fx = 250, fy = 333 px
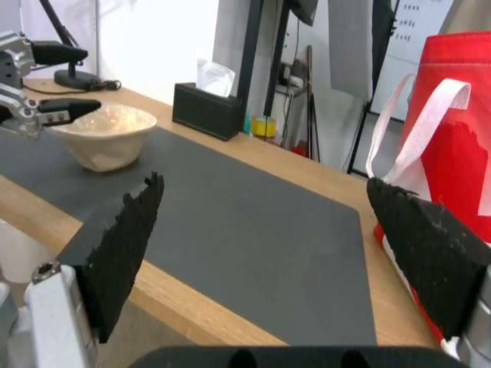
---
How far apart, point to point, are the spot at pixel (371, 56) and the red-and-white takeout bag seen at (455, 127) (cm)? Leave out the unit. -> 153.4
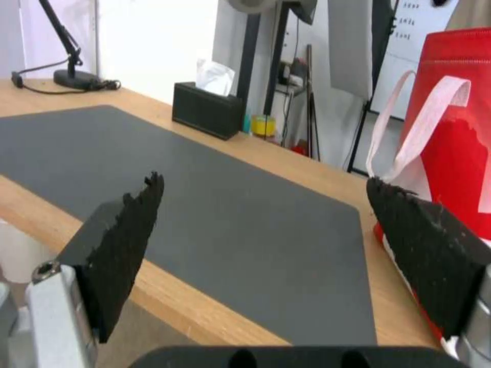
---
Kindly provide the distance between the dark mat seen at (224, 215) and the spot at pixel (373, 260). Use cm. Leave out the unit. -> 28.2
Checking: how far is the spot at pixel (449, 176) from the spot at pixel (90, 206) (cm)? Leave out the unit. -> 49.9
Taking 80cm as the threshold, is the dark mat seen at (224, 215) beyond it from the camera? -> no
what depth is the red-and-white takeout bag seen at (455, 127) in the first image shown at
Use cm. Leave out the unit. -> 27.7
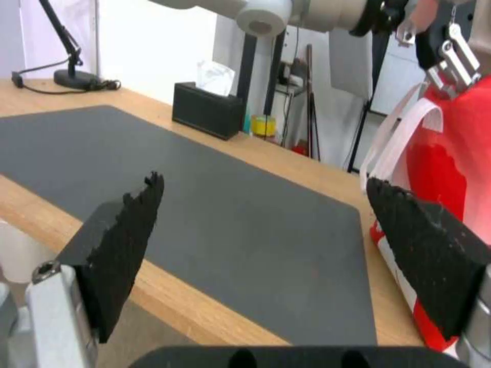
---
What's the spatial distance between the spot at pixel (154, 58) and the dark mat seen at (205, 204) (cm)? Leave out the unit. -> 70.2
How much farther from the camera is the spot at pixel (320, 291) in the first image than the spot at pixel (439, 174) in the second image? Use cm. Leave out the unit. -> 6.8
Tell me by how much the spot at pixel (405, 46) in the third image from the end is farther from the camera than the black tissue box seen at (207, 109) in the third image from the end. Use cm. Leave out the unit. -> 153.4
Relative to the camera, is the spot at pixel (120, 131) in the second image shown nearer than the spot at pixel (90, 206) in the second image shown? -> no
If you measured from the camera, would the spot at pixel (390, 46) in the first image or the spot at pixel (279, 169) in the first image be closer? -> spot at pixel (279, 169) in the first image
